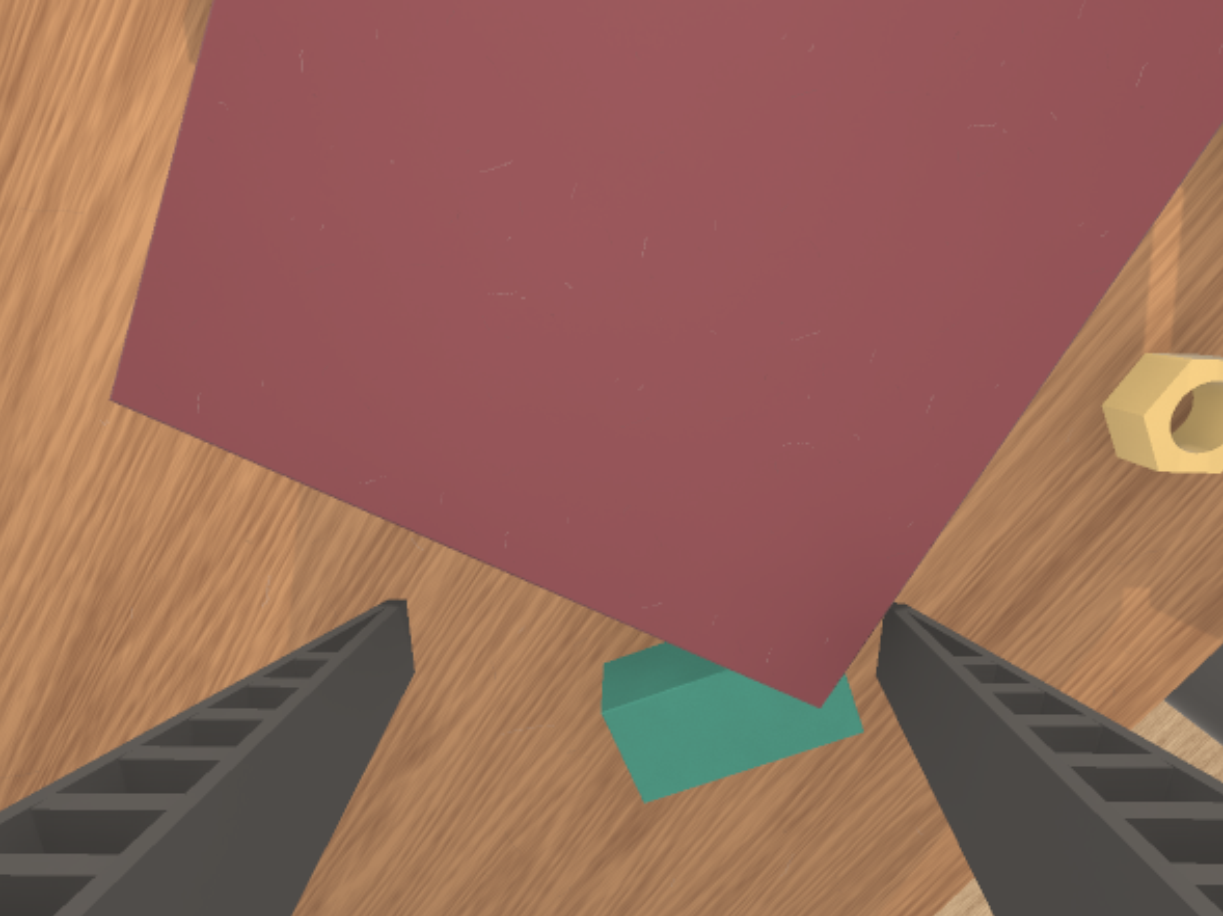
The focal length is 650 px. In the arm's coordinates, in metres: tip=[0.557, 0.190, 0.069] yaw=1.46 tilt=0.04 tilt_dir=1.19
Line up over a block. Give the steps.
Block: at (709, 719)
Going straight down, the gripper lands at: (638, 525)
Offset right in the picture ≈ 0.021 m
Offset up in the picture ≈ -0.053 m
Picture right, in the arm's axes = (cos(yaw), sin(yaw)) = (cos(1.46), sin(1.46)) = (0.111, 0.994)
Picture up, in the arm's axes = (-sin(yaw), cos(yaw)) = (-0.994, 0.111)
Move = offset right × picture right + offset up × picture up = 0.021 × (0.111, 0.994) + (-0.053) × (-0.994, 0.111) = (0.055, 0.015) m
Goal = tip + move = (0.557, 0.190) + (0.055, 0.015) = (0.612, 0.205) m
Length of the move = √(0.055² + 0.015²) = 0.057 m
Lined up before moving (within 0.02 m)? 0.057 ≥ 0.02, so no
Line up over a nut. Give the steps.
Nut: at (1209, 416)
Going straight down, the gripper lands at: (638, 525)
Offset right in the picture ≈ 0.170 m
Offset up in the picture ≈ 0.036 m
Picture right, in the arm's axes = (cos(yaw), sin(yaw)) = (cos(1.46), sin(1.46)) = (0.111, 0.994)
Picture up, in the arm's axes = (-sin(yaw), cos(yaw)) = (-0.994, 0.111)
Move = offset right × picture right + offset up × picture up = 0.170 × (0.111, 0.994) + 0.036 × (-0.994, 0.111) = (-0.017, 0.173) m
Goal = tip + move = (0.557, 0.190) + (-0.017, 0.173) = (0.540, 0.363) m
Length of the move = √((-0.017)² + 0.173²) = 0.174 m
Lined up before moving (within 0.02 m)? 0.174 ≥ 0.02, so no
